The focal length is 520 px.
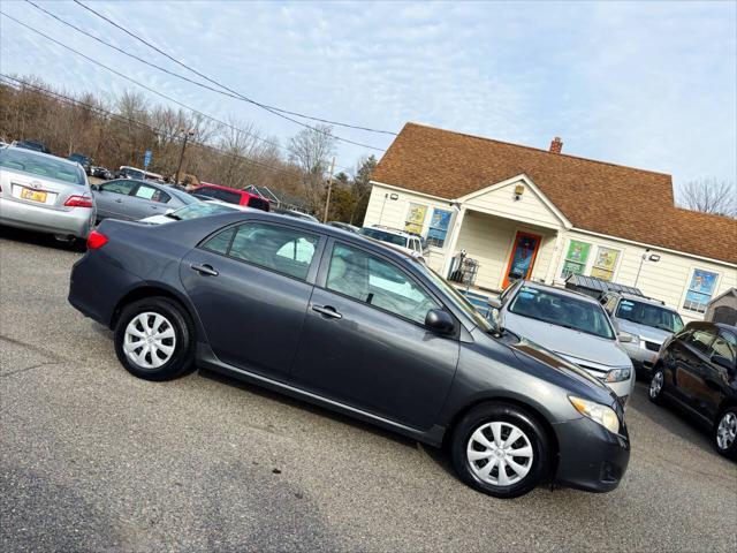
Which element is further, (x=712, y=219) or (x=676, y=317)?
(x=712, y=219)

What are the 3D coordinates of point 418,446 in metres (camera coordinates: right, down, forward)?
(0.42, 1.41, 4.32)

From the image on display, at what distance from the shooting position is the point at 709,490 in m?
5.06

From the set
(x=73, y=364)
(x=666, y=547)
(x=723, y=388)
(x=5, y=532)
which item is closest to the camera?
(x=5, y=532)

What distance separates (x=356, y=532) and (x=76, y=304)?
319 centimetres

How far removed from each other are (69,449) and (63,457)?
10cm

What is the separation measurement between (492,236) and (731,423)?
15118 mm

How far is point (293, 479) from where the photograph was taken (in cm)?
335

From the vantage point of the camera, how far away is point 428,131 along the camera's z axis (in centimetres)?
2433

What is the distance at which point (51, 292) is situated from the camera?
6449 millimetres

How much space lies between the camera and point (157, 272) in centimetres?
425

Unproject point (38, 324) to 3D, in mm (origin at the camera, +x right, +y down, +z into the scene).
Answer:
(-3290, 477, 5180)

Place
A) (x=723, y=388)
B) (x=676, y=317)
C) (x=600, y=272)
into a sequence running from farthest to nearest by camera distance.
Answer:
1. (x=600, y=272)
2. (x=676, y=317)
3. (x=723, y=388)

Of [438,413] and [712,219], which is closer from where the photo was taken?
[438,413]

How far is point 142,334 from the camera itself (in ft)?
14.1

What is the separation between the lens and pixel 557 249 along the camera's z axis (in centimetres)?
1791

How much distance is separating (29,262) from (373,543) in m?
7.31

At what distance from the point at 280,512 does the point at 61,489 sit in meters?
1.17

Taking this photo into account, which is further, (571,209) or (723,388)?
(571,209)

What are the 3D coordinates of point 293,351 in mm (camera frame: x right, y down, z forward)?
(-577, 577, 3971)

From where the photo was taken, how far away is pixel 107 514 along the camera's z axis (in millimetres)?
2635

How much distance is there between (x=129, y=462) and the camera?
314 cm

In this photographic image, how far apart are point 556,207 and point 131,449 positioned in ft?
55.4
